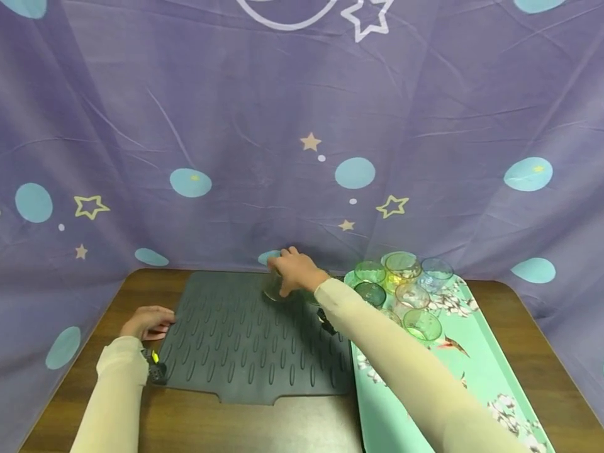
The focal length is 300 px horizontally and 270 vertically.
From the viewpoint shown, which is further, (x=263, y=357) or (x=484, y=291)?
(x=484, y=291)

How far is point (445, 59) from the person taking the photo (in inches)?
15.98

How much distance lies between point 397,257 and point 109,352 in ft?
2.069

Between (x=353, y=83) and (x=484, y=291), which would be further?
(x=484, y=291)

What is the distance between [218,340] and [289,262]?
255mm

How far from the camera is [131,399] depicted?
1.334ft

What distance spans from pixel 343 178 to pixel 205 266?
1.517 feet

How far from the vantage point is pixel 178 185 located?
0.542 m

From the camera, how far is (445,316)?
0.708 meters

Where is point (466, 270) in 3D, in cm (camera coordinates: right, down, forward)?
(41.7, 12.5, 77.1)

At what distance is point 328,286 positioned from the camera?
0.485 metres

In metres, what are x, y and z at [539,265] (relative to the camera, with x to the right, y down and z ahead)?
(0.536, 0.099, 0.693)

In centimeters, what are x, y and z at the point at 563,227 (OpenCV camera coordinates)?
(52.0, 0.2, 61.0)

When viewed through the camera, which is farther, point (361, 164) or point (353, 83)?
point (361, 164)

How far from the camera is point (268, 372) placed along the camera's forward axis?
0.597 m

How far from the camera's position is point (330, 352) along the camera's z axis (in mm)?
629

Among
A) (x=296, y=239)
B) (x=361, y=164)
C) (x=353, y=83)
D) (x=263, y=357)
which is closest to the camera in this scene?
(x=353, y=83)

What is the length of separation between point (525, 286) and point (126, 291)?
0.985 metres

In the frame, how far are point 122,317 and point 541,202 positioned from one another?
36.41 inches

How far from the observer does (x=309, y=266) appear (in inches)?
22.28

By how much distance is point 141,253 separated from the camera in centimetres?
72.7

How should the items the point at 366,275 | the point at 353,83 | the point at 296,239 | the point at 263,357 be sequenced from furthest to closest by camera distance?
the point at 366,275
the point at 296,239
the point at 263,357
the point at 353,83

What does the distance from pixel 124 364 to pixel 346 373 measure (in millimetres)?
394
